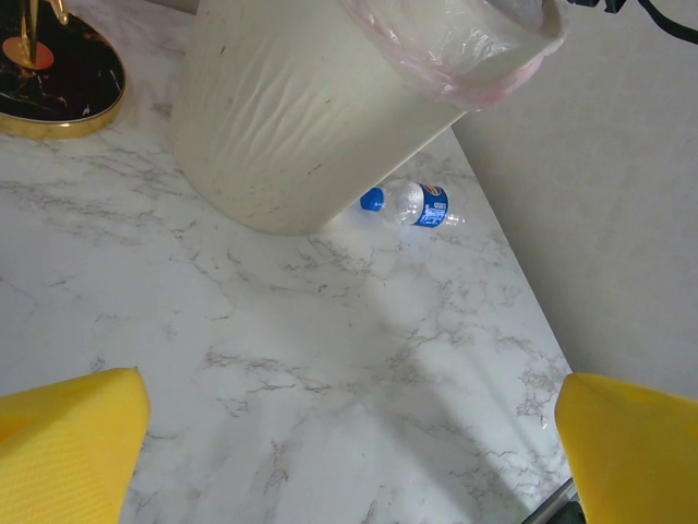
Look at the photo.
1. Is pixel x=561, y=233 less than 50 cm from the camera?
no
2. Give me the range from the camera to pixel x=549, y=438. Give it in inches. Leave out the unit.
22.3
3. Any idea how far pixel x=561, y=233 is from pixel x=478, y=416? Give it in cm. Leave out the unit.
38.6
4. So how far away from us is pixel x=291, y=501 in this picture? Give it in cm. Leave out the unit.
34.8
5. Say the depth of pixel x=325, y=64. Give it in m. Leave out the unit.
0.271
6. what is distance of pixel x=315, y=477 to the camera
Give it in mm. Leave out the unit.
368
